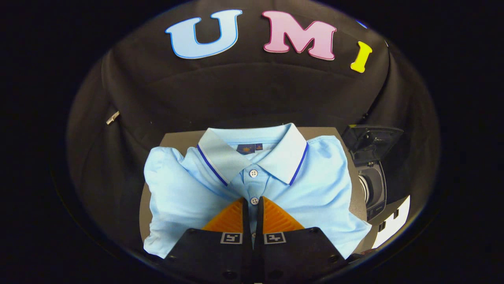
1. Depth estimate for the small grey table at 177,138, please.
239 millimetres
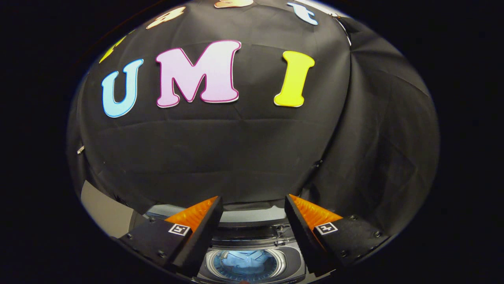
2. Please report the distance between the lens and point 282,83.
480 millimetres
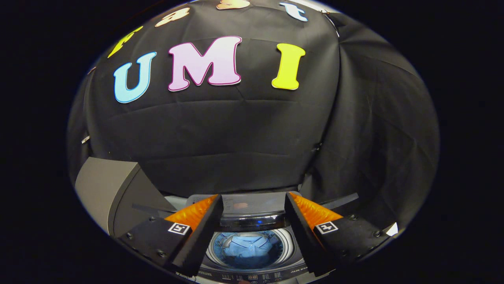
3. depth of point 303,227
77 millimetres
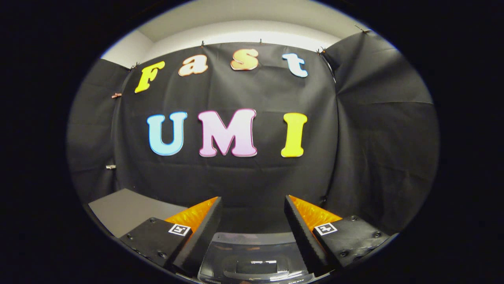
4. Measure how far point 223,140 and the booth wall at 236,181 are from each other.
300 millimetres
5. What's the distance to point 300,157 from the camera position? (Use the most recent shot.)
794 millimetres
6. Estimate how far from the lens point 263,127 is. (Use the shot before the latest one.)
688 millimetres
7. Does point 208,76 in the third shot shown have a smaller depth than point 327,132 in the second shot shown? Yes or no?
Yes
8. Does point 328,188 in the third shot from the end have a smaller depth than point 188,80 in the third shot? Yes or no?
No
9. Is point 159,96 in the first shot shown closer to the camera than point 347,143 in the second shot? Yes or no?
Yes
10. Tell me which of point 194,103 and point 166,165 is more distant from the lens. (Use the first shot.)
Point 194,103
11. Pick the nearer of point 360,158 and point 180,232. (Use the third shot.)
Point 180,232
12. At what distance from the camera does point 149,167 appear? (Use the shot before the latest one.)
673 millimetres
